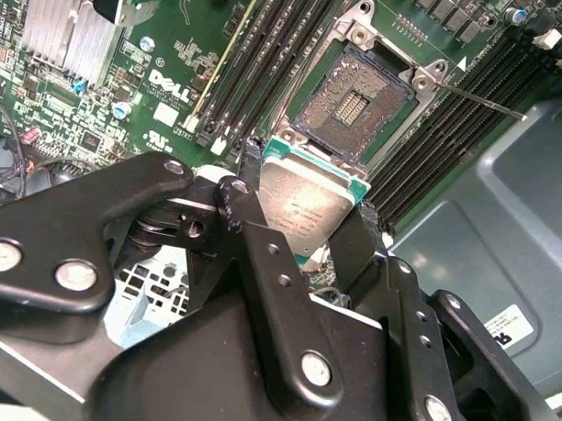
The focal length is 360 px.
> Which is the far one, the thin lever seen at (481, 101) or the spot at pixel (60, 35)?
spot at pixel (60, 35)
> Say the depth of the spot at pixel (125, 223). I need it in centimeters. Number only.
8.7
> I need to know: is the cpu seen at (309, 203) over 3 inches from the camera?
Yes.
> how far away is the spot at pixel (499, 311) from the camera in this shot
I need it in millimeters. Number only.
177
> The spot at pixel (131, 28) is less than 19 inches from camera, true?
Yes.
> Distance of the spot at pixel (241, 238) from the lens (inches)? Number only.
3.5
